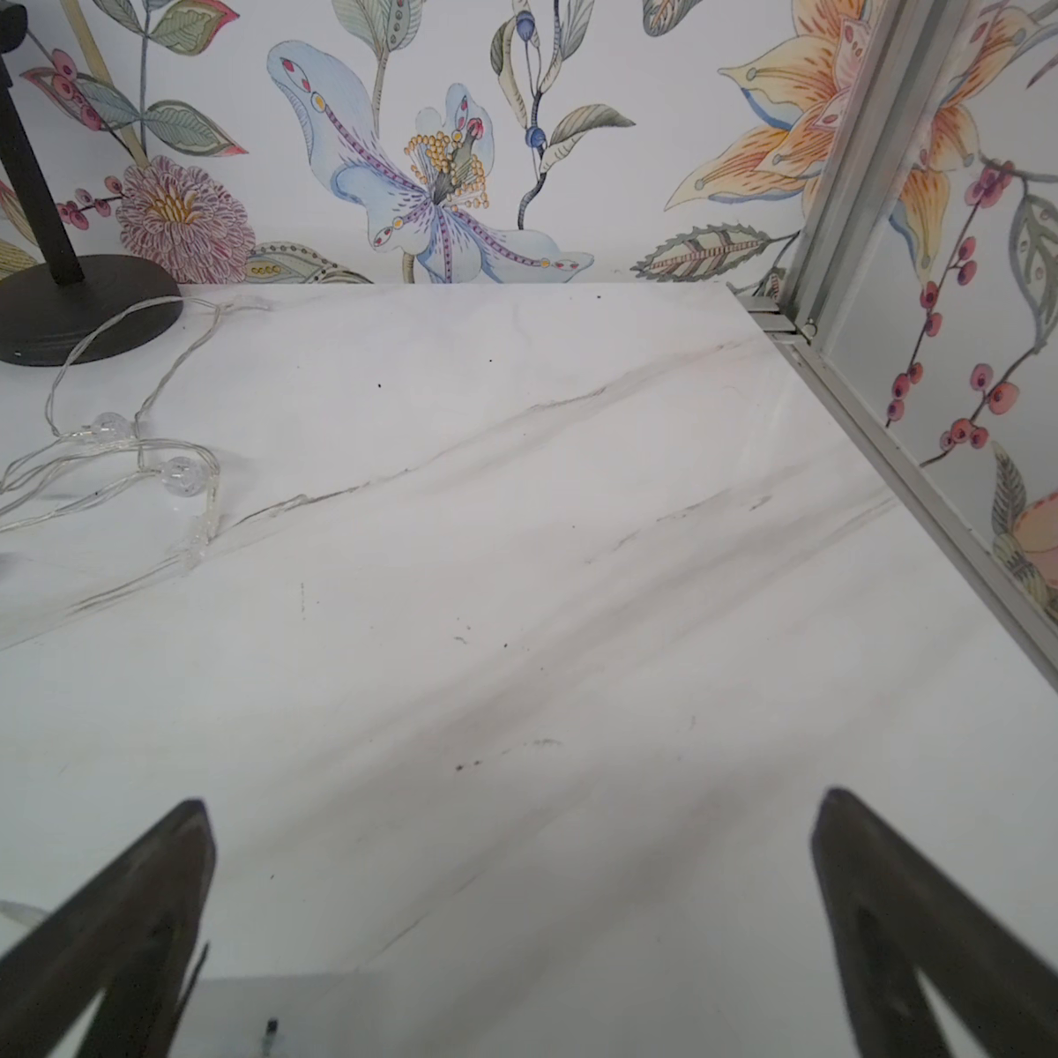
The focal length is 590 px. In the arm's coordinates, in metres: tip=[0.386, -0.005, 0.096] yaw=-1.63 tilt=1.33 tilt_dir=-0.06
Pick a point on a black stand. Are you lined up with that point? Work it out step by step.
Black stand: pixel (75, 316)
Where the gripper would land if it went straight down: (494, 991)
Error right in the picture: about -0.249 m
Error up in the picture: about 0.282 m
Picture right, in the arm's axes = (cos(yaw), sin(yaw)) = (cos(-1.63), sin(-1.63)) = (-0.059, -0.998)
Picture up, in the arm's axes = (-sin(yaw), cos(yaw)) = (0.998, -0.059)
Move = error right * picture right + error up * picture up = -0.249 * (-0.059, -0.998) + 0.282 * (0.998, -0.059) = (0.296, 0.232) m
New position = tip + move = (0.386, -0.005) + (0.296, 0.232) = (0.682, 0.227) m
Length of the move = sqrt(0.296^2 + 0.232^2) = 0.376 m
Lined up (within 0.02 m)? 0.376 >= 0.02, so no
